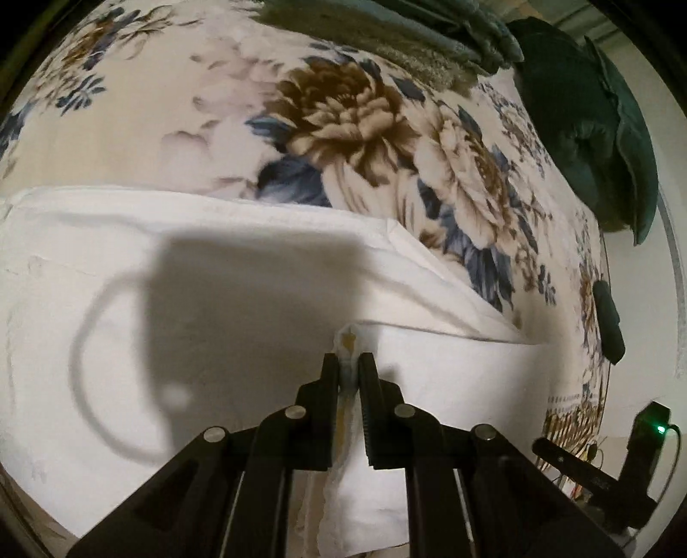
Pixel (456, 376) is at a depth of 17.7 cm.
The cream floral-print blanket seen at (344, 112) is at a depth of 18.7 cm.
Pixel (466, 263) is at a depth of 21.7 cm.
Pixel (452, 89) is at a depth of 28.1 cm.
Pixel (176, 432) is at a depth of 10.9 cm.
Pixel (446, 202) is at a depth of 21.7 cm.
